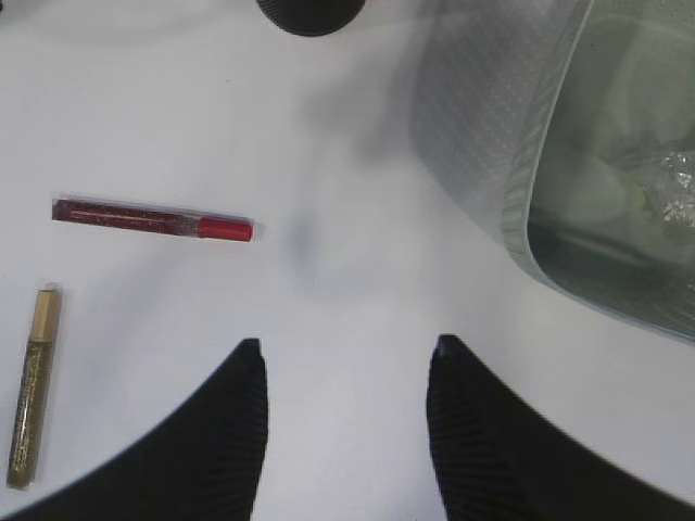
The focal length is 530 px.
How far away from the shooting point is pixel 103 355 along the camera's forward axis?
1.162 feet

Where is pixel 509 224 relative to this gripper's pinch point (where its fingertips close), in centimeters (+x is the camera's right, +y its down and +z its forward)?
(8.6, -3.4, 16.3)

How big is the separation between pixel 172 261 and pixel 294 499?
176mm

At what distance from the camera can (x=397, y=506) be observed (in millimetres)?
348

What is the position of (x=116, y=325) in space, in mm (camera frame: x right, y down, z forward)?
(-154, 56, 354)

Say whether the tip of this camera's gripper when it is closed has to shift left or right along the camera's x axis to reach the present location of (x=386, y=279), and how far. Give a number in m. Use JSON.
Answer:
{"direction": "right", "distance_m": 0.025}

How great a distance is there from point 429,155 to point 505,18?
3.99 inches

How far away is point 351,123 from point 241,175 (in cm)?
8.0

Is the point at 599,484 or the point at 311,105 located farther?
the point at 311,105

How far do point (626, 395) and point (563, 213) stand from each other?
4.86 inches

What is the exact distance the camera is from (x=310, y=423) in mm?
350

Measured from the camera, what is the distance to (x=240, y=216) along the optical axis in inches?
13.89

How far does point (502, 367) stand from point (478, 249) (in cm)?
7.8

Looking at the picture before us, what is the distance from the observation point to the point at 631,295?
1.123 feet

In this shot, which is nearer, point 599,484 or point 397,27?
point 599,484

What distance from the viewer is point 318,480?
34.9cm

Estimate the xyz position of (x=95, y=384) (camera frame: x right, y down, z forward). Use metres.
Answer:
(-0.168, 0.095, 0.354)

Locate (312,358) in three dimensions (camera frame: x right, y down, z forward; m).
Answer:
(-0.025, 0.077, 0.351)

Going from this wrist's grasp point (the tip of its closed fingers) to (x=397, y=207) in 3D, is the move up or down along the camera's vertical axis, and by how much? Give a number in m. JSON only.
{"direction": "up", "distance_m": 0.047}

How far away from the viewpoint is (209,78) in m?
0.355

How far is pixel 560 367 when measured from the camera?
1.135 ft

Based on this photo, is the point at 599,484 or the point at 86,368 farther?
the point at 86,368

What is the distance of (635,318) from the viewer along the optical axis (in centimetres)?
26.8

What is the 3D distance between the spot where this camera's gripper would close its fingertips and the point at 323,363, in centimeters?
23.6

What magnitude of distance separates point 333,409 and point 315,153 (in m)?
0.169
